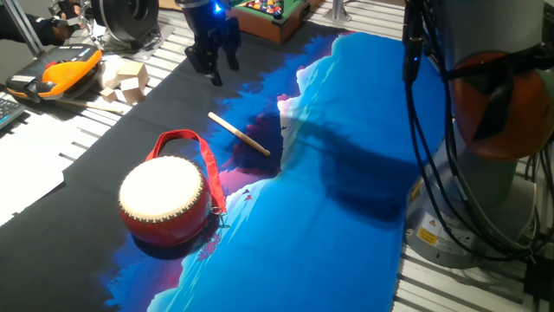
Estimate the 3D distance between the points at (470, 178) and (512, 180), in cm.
12.7
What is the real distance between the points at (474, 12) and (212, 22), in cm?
43.9
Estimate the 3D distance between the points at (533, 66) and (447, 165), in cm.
25.4
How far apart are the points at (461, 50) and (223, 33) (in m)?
0.447
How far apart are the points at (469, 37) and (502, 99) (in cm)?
8.2
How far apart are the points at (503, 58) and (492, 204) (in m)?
0.279
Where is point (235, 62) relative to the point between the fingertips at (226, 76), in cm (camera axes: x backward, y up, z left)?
0.1, 2.9, -2.0
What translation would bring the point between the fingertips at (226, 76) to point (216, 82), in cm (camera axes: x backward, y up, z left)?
3.1, -1.8, 1.5
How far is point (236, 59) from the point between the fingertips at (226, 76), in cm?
4.2
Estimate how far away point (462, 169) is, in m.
0.659
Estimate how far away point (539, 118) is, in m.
0.464
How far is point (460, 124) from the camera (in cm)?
51.6
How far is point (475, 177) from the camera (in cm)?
64.9
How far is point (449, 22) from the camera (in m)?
0.484
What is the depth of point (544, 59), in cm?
44.9
